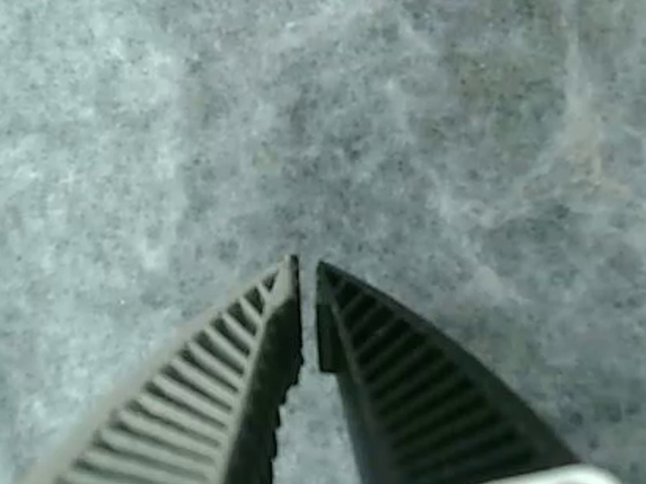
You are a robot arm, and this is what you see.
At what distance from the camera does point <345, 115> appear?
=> ~12.6 cm.
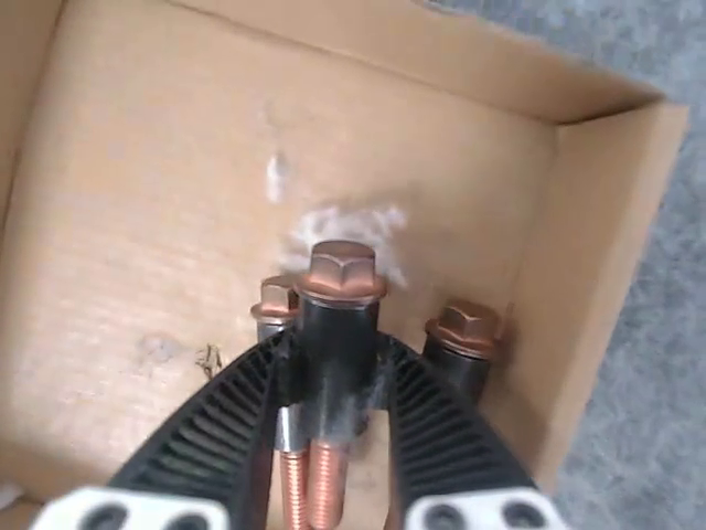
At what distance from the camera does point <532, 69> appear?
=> ~10.8 cm.
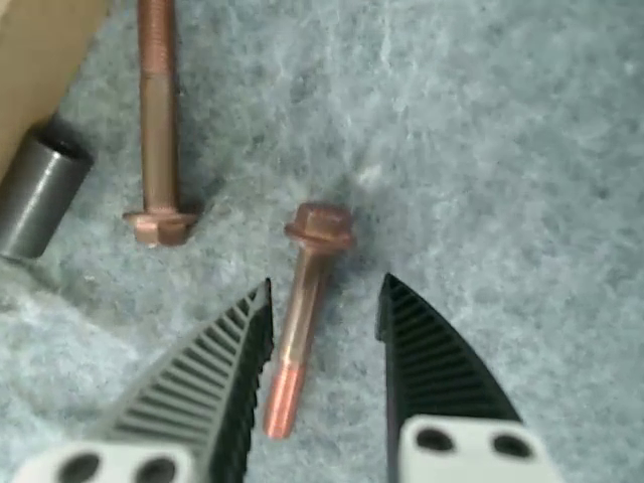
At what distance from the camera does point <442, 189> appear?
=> ~12.4 cm.
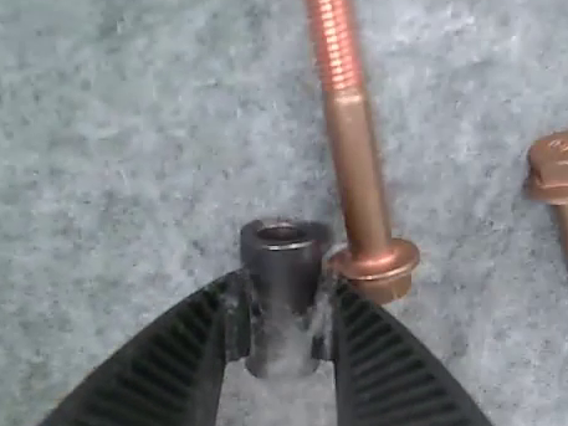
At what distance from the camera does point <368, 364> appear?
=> ~9.9 cm.
